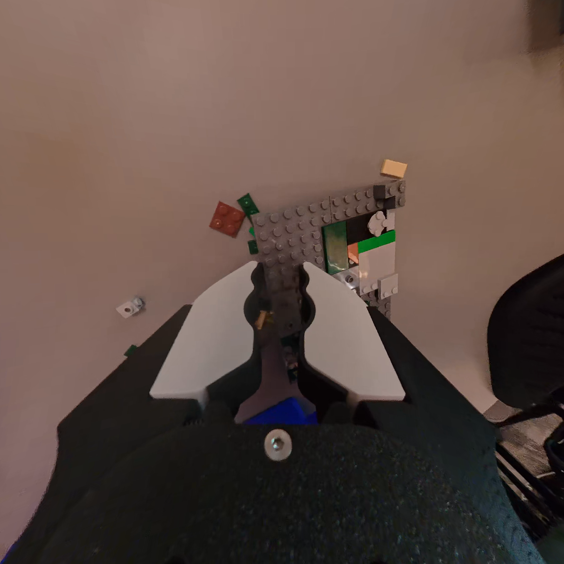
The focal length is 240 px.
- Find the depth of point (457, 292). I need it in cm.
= 20.8
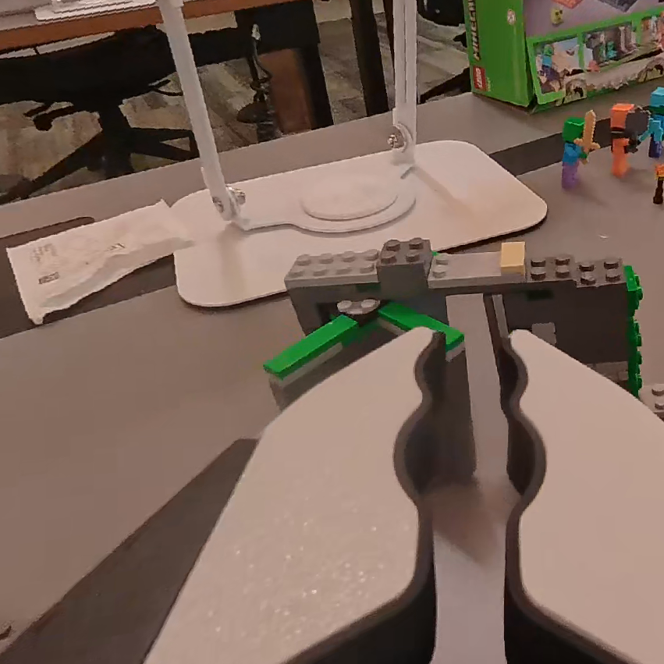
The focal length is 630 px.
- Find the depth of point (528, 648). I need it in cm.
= 6.6
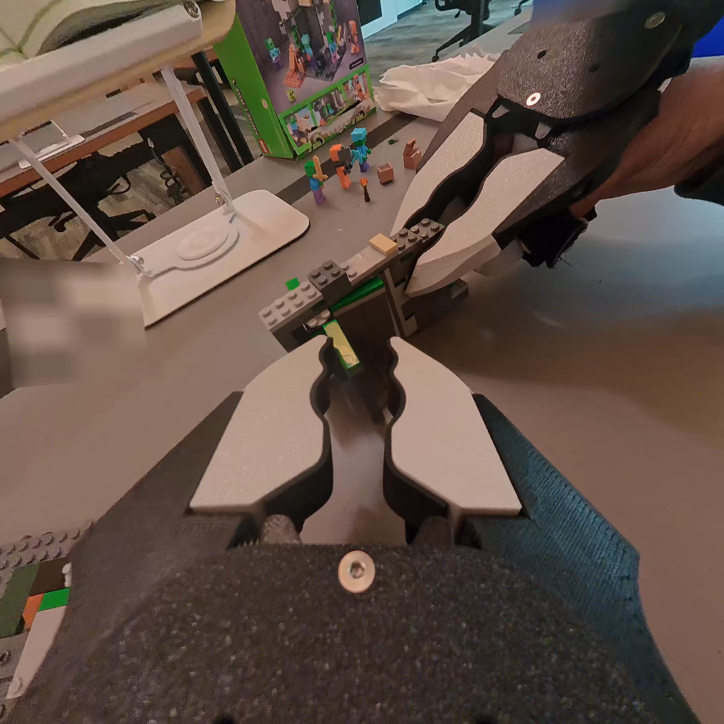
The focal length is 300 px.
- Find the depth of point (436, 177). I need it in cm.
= 17.5
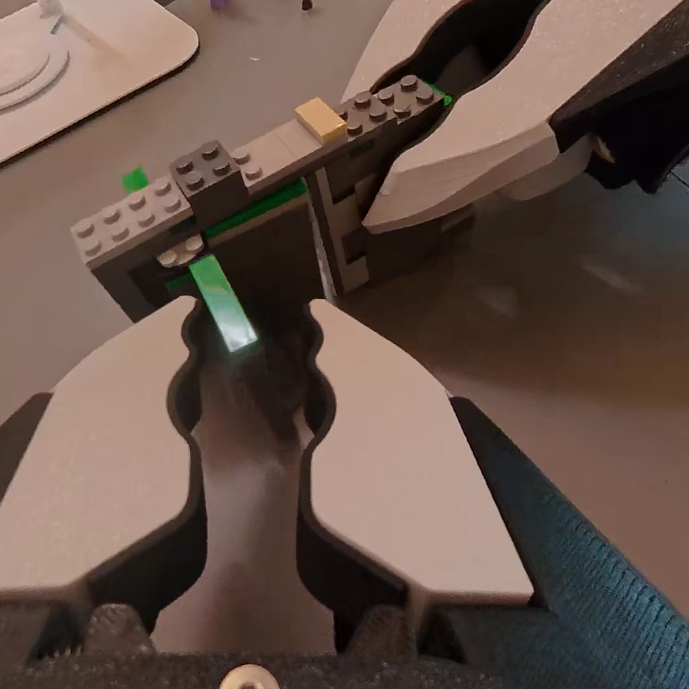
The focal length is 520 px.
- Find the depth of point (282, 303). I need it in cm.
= 18.1
